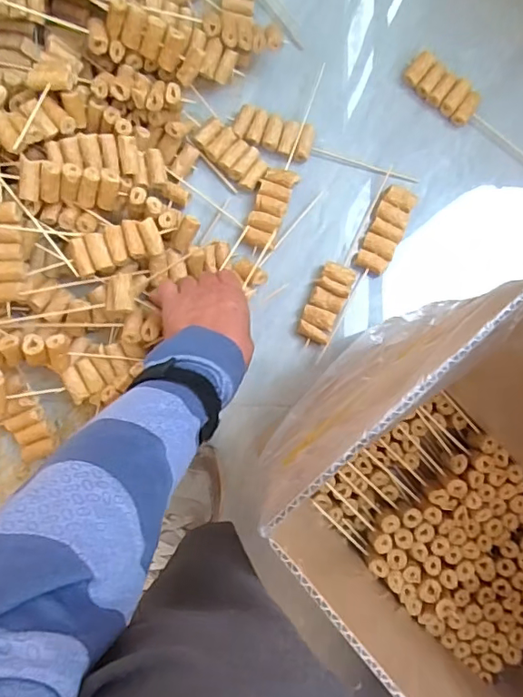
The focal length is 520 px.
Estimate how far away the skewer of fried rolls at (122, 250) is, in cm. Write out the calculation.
Edges: (70, 259), (160, 233)
Real size ≈ 9.5 cm
Apparent size = sqrt((160 - 70)^2 + (259 - 233)^2) = 94 px
Distance from the camera = focal length * real size / apparent size = 520 * 9.5 / 94 = 52.6 cm
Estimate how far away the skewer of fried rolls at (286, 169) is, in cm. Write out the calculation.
Edges: (323, 63), (255, 266)
Real size ≈ 23.9 cm
Apparent size = sqrt((323 - 255)^2 + (266 - 63)^2) = 214 px
Distance from the camera = focal length * real size / apparent size = 520 * 23.9 / 214 = 58.1 cm
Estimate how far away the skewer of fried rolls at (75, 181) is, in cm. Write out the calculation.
Edges: (18, 180), (120, 191)
Real size ≈ 10.0 cm
Apparent size = sqrt((120 - 18)^2 + (191 - 180)^2) = 103 px
Distance from the camera = focal length * real size / apparent size = 520 * 10.0 / 103 = 50.5 cm
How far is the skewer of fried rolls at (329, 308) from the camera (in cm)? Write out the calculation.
Edges: (340, 264), (308, 343)
Real size ≈ 9.7 cm
Apparent size = sqrt((340 - 308)^2 + (343 - 264)^2) = 85 px
Distance from the camera = focal length * real size / apparent size = 520 * 9.7 / 85 = 59.3 cm
